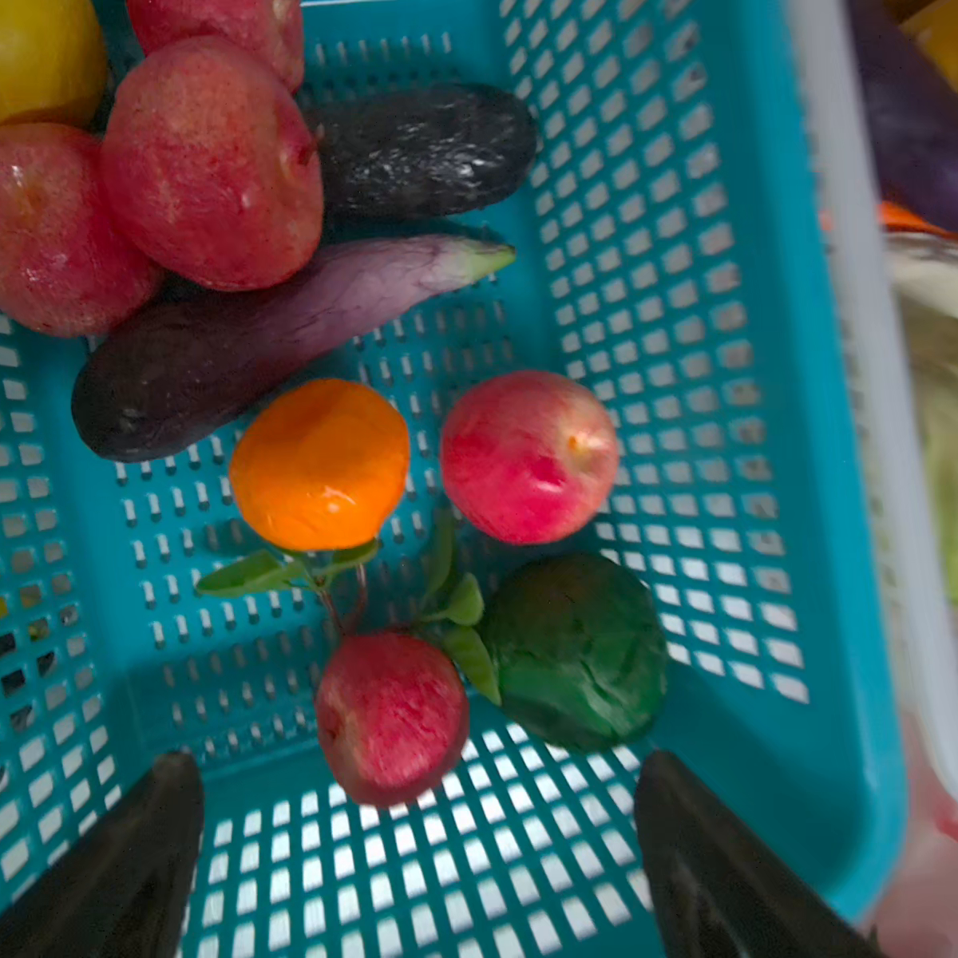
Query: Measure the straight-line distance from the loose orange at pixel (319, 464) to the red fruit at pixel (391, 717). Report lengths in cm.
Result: About 7.9cm
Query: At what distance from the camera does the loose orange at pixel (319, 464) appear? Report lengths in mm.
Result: About 163mm
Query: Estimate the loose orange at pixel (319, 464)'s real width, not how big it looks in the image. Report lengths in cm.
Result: About 5.2cm
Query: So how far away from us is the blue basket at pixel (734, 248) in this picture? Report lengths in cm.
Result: About 15.1cm
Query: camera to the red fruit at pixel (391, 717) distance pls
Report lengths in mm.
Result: About 172mm
